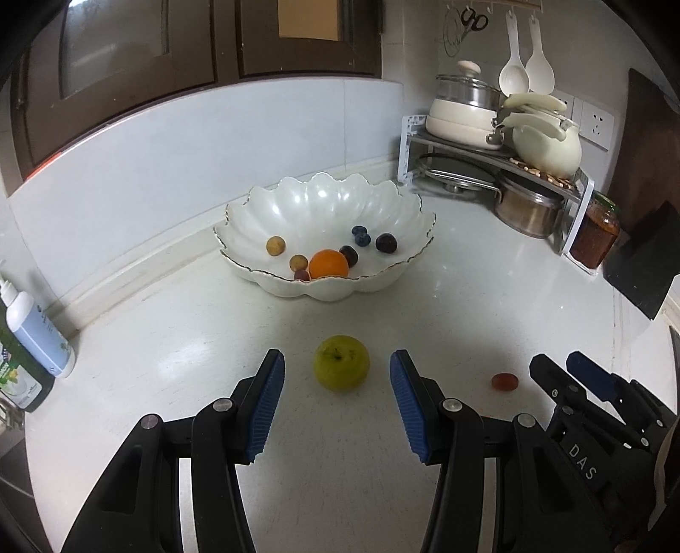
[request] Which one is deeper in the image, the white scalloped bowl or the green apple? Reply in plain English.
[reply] Looking at the green apple and the white scalloped bowl, the one further back is the white scalloped bowl.
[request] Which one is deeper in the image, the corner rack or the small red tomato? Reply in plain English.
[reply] Looking at the small red tomato and the corner rack, the one further back is the corner rack.
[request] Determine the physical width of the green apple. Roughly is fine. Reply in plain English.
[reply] The green apple is roughly 2 in across.
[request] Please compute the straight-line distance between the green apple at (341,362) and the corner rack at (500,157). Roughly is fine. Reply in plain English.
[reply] As the crow flies, the green apple to the corner rack is 19 in.
